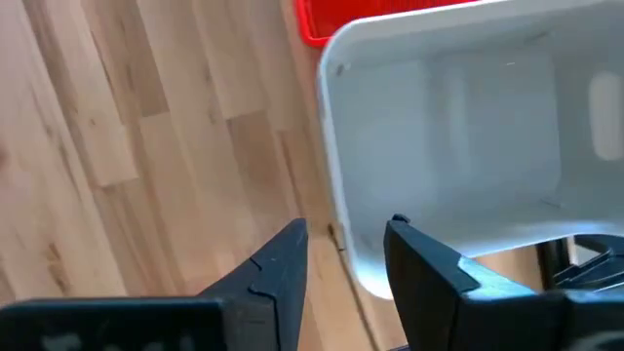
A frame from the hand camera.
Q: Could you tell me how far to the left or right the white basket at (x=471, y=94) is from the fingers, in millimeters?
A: right: 120 millimeters
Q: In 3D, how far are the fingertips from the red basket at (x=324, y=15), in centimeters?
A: ~24.1 centimeters
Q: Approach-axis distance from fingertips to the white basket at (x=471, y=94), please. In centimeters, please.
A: ~17.8 centimeters
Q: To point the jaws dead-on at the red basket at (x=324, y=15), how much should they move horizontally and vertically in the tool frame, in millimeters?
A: left: 4 millimeters / up: 92 millimeters
